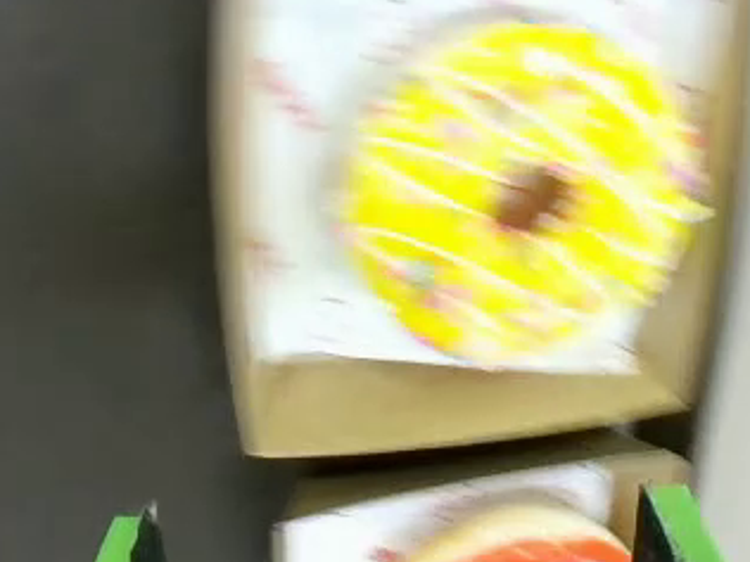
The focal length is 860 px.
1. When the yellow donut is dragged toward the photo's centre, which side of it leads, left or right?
left
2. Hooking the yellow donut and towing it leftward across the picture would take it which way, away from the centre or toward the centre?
toward the centre
